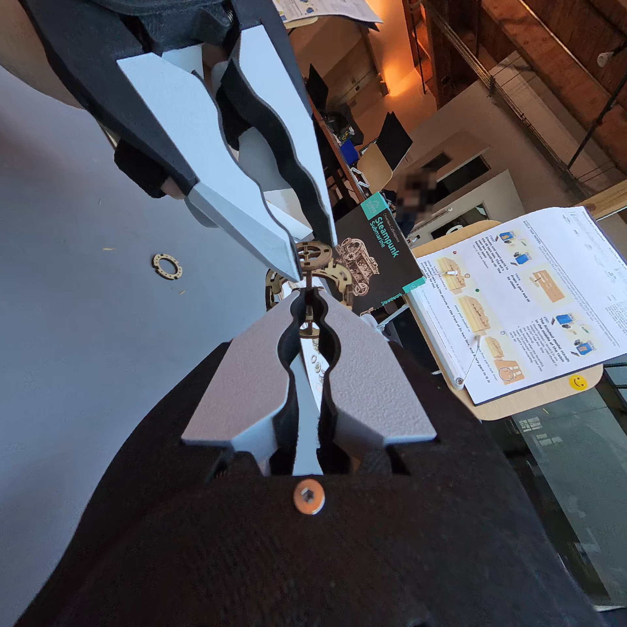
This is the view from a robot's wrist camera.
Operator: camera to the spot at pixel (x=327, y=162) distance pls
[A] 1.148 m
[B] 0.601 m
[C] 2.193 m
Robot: C
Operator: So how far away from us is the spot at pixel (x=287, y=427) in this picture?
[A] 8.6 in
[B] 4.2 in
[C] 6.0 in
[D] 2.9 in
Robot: D
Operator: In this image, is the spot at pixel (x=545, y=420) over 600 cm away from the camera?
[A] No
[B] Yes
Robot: A
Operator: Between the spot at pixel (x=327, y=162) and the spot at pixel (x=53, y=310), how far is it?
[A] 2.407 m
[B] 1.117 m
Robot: A
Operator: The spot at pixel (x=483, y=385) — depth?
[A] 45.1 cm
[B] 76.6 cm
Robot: A
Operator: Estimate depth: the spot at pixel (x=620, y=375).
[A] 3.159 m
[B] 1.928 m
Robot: A
